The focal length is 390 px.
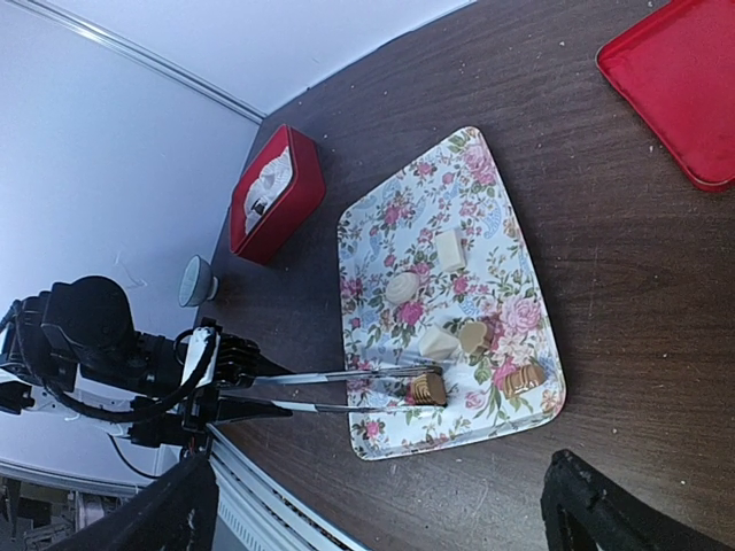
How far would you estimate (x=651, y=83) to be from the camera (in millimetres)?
250

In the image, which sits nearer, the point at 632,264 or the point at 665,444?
the point at 665,444

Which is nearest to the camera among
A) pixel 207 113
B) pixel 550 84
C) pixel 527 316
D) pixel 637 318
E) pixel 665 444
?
pixel 665 444

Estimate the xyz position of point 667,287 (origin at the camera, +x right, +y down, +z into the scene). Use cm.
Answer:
(20.1, 1.0, 21.4)

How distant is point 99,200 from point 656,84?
3.175 feet

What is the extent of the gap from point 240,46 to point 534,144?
69.4cm

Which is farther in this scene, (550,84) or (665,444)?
(550,84)

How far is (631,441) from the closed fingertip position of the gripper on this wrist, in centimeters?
20.7

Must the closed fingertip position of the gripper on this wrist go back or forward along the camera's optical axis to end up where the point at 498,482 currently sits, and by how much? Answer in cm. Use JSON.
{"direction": "forward", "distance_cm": 16.4}

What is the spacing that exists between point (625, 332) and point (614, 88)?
21.8 centimetres

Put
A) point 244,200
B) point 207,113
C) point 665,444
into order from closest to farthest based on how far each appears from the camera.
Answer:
point 665,444, point 244,200, point 207,113

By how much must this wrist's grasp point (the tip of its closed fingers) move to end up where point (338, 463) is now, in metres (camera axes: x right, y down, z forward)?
(-0.039, 0.147, 0.288)

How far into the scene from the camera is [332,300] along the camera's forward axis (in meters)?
0.472

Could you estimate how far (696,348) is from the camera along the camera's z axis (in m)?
0.188

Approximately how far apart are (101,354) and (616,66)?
1.606 feet

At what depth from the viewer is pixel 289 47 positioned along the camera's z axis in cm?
69.9

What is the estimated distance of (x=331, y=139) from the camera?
61.4 cm

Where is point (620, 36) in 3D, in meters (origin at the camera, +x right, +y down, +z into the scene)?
(0.234, -0.224, 0.269)

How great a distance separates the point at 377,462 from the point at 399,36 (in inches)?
25.08

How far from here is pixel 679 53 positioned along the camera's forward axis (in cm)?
23.3

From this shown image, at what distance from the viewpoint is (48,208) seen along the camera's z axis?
62.6 centimetres

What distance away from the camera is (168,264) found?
81.4 centimetres

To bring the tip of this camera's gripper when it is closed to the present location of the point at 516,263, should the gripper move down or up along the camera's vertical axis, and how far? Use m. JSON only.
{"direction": "up", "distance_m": 0.063}

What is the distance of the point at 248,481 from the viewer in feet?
1.584

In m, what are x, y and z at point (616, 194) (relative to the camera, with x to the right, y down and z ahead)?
(0.190, -0.061, 0.260)

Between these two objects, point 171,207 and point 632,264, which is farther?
point 171,207

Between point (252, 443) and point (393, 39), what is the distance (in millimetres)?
689
